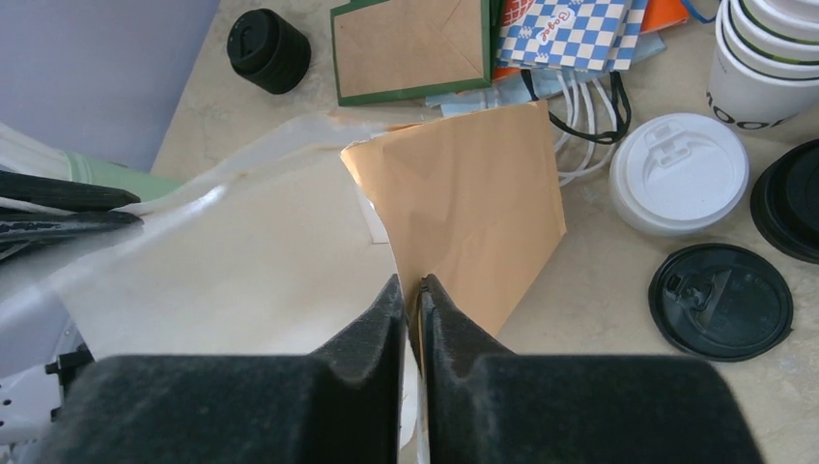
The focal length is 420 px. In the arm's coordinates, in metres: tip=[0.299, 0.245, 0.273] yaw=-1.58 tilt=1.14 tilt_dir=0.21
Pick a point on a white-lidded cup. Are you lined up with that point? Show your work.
White-lidded cup: pixel (678, 174)
Spot straight below the gripper: (542, 306)
Offset right in the picture ≈ 0.112 m
Offset up in the picture ≈ 0.092 m
Picture right, in the arm's axes = (cos(yaw), sin(yaw)) = (cos(-1.58), sin(-1.58)) = (-0.009, -1.000)
Picture up, in the arm's axes = (-sin(yaw), cos(yaw)) = (1.000, -0.009)
Move = offset right × picture right + offset up × picture up = 0.112 × (-0.009, -1.000) + 0.092 × (1.000, -0.009) = (0.091, -0.113) m
Goal = tip + move = (0.299, 0.245) + (0.091, -0.113) = (0.390, 0.132) m
Length of the move = √(0.091² + (-0.113)²) = 0.145 m
Lined up (within 0.02 m)? 0.145 ≥ 0.02, so no
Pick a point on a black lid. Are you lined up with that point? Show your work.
Black lid: pixel (720, 302)
Spot straight below the gripper: (542, 306)
Offset right in the picture ≈ 0.133 m
Offset up in the picture ≈ -0.001 m
Picture right, in the arm's axes = (cos(yaw), sin(yaw)) = (cos(-1.58), sin(-1.58)) = (-0.009, -1.000)
Picture up, in the arm's axes = (-sin(yaw), cos(yaw)) = (1.000, -0.009)
Move = offset right × picture right + offset up × picture up = 0.133 × (-0.009, -1.000) + (-0.001) × (1.000, -0.009) = (-0.002, -0.133) m
Goal = tip + move = (0.299, 0.245) + (-0.002, -0.133) = (0.297, 0.112) m
Length of the move = √((-0.002)² + (-0.133)²) = 0.133 m
Lined up (within 0.02 m)? 0.133 ≥ 0.02, so no
